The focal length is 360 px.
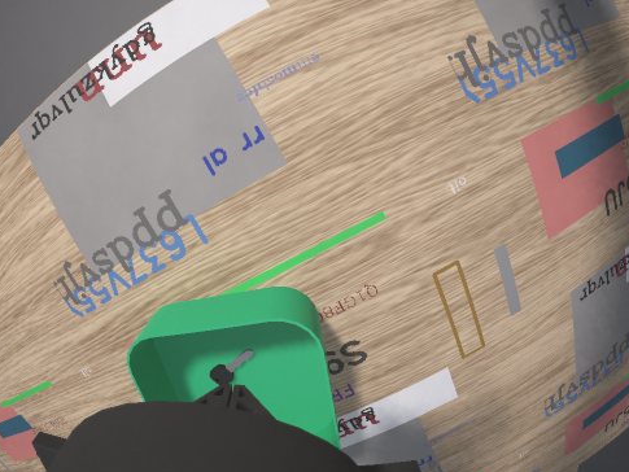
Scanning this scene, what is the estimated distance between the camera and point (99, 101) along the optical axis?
22.6 cm

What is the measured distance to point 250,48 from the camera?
22.6 cm

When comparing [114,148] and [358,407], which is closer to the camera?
[114,148]

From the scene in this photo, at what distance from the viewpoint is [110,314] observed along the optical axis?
0.895 ft

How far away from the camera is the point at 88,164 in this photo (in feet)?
0.782

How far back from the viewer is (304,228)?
26.3 centimetres

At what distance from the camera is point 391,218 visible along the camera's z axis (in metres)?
0.265

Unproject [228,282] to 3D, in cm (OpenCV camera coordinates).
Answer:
(-6.7, 3.6, 27.0)

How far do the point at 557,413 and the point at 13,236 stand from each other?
0.643 m

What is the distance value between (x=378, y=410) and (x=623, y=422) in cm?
48.0

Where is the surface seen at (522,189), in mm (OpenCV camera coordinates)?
(175, -40, 264)

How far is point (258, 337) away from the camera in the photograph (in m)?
0.281

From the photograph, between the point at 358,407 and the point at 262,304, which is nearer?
the point at 262,304

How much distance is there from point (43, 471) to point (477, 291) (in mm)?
627

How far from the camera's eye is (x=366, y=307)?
0.283 meters

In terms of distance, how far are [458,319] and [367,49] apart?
233 millimetres
